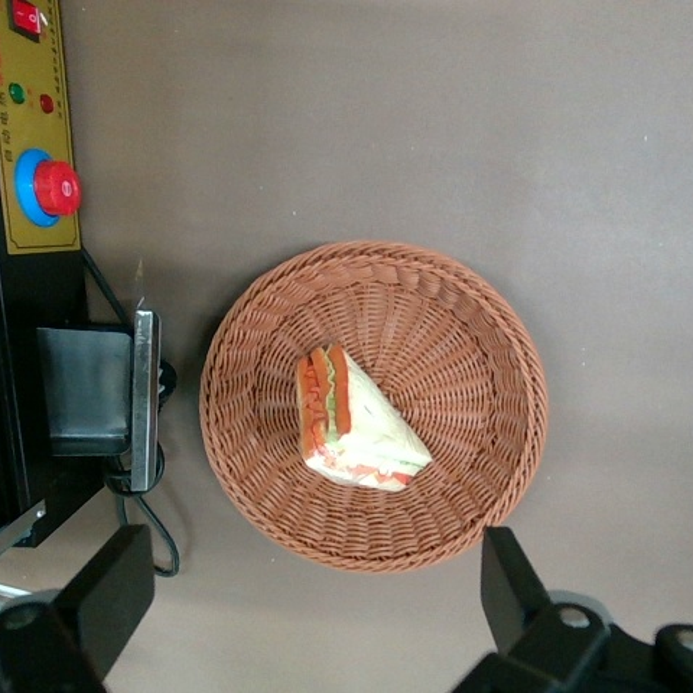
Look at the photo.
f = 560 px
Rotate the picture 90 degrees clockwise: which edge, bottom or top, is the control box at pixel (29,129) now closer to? top
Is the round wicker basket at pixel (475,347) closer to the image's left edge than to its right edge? no
